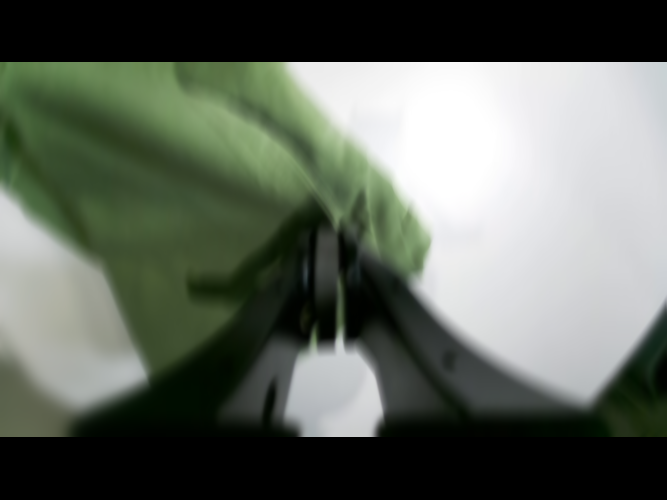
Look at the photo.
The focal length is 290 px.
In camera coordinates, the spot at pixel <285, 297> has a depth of 0.078 m.
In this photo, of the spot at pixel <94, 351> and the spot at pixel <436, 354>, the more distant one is the spot at pixel <94, 351>.
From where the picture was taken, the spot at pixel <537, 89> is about 0.204 m away.
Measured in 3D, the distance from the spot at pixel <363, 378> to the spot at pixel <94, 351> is 0.217 m.
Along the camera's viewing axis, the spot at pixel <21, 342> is 0.197 m out.
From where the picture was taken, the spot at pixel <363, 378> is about 0.264 m away.
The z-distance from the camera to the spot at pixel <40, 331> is 0.197 m.
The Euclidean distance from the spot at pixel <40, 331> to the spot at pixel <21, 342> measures 0.016 m.
